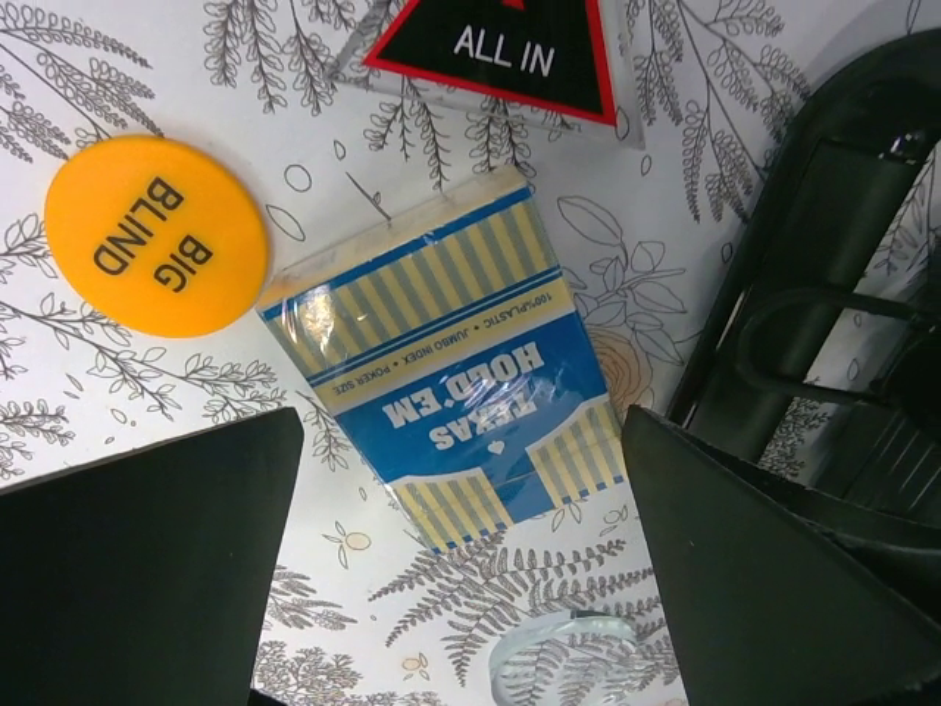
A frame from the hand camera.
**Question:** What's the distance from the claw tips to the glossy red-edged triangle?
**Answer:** Around 3.4 in to the glossy red-edged triangle.

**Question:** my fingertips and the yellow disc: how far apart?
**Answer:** The yellow disc is 3.4 in away.

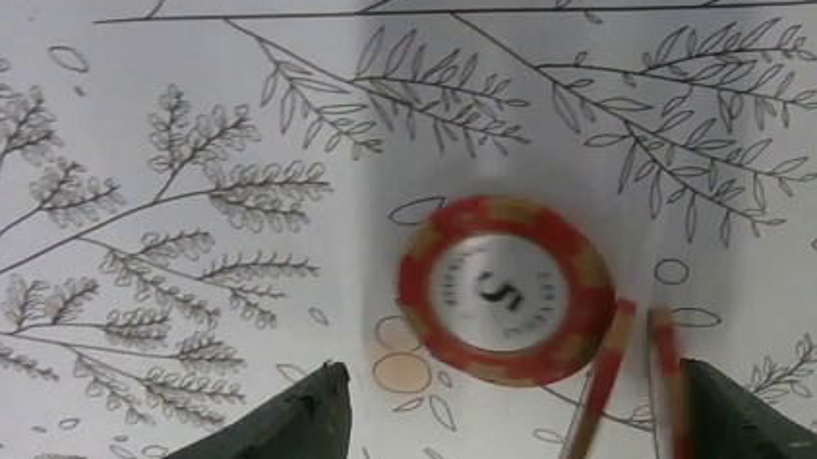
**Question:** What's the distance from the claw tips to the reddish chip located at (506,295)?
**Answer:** Around 0.7 in to the reddish chip located at (506,295).

